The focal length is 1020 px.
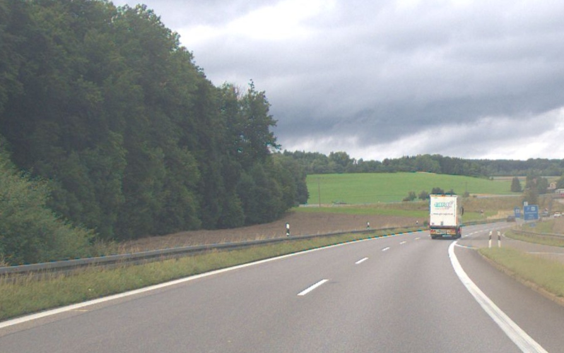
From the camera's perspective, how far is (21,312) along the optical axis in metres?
17.6

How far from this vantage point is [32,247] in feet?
69.7

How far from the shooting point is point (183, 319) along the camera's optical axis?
1662 cm

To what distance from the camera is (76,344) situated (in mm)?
13249

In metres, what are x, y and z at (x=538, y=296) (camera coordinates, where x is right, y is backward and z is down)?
(5.54, -21.57, 2.48)

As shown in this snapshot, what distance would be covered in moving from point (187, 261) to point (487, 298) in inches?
484

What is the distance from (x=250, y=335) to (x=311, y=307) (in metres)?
4.66

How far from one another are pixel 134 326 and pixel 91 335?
125 cm

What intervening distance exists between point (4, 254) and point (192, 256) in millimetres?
13391

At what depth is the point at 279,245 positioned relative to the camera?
161 feet

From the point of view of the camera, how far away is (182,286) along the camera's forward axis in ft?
83.6

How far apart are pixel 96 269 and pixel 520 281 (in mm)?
11375

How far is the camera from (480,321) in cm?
1609

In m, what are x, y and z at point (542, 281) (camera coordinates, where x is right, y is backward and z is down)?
(6.09, -23.36, 2.34)

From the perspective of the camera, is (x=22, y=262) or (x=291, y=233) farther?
(x=291, y=233)

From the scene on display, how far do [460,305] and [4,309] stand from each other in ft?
26.8

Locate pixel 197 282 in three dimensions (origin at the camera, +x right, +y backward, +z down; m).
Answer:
(-2.16, -26.78, 2.62)

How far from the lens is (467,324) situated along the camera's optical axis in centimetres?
1550

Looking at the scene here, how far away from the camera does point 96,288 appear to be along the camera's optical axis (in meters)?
21.7
